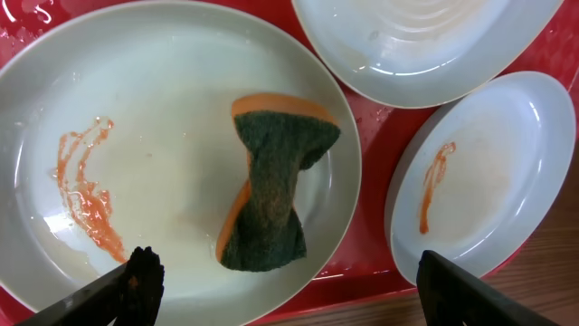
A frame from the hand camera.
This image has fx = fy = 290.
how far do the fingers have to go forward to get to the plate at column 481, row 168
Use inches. 5.7 in from the fingertips.
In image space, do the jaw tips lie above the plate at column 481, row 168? No.
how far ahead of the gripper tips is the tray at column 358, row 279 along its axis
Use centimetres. I'd say 10.3 cm.
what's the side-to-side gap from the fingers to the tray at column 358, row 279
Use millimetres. 56 mm to the right to line up with the tray at column 358, row 279.
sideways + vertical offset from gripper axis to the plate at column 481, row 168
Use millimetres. Aligning the claw with the plate at column 481, row 168 in the end effector's frame takes 159 mm to the right and 38 mm down.
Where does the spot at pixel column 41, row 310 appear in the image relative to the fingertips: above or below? The spot at pixel column 41, row 310 appears below the fingertips in the image.
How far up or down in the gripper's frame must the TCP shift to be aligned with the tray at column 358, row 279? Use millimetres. The up/down offset of the tray at column 358, row 279 from the tool axis, in the tool frame, is 118 mm down.
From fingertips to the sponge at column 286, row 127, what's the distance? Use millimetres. Approximately 64 mm.
